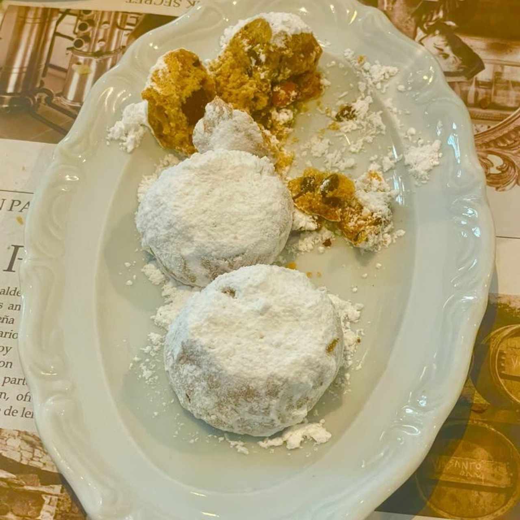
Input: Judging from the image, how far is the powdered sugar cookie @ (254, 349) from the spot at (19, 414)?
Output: 10 cm.
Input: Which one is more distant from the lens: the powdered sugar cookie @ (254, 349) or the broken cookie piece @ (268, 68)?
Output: The broken cookie piece.
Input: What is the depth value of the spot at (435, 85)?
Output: 30 cm.
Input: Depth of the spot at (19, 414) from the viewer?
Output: 29 cm.
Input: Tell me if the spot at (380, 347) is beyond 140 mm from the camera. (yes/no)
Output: Yes.
